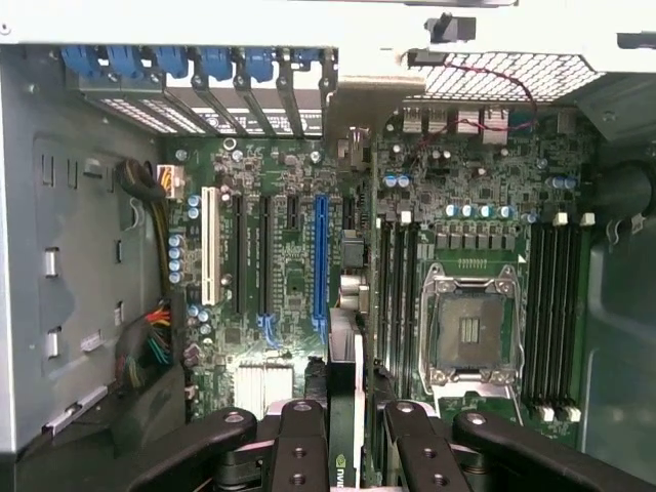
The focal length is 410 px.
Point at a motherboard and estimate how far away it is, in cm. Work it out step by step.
Pixel: (465, 209)
Edges: (169, 252), (580, 278)
Size in pixels = sqrt((580 - 169)^2 + (278 - 252)^2) = 412 px
True size ≈ 30.9 cm
Depth = focal length * true size / size in pixels = 410 * 30.9 / 412 = 30.8 cm
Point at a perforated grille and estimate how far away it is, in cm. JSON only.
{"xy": [549, 76], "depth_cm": 21.3}
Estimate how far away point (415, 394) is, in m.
0.312
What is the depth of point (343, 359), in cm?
12.8
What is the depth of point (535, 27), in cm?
15.0
